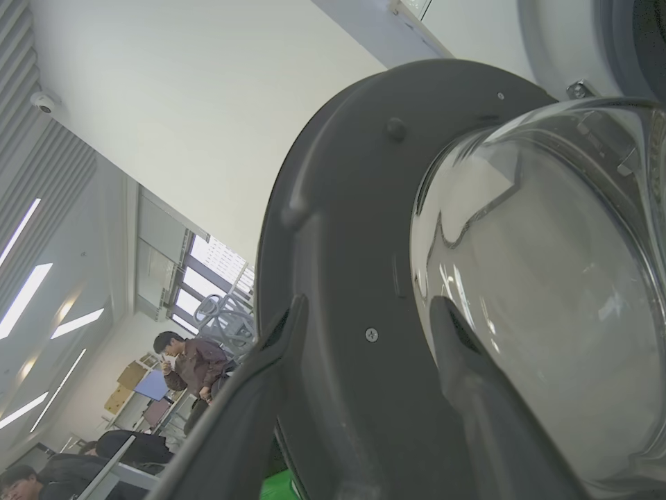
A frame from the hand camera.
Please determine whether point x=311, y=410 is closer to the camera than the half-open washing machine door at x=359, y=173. Yes
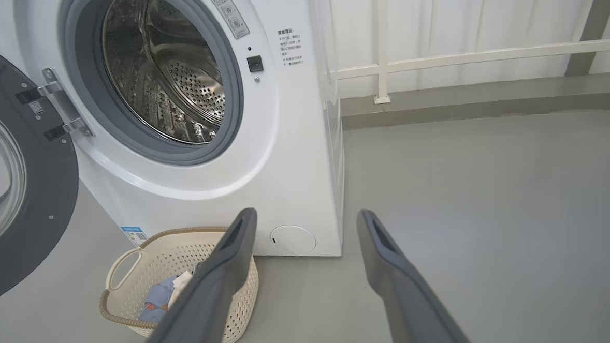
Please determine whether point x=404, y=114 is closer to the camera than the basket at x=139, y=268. No
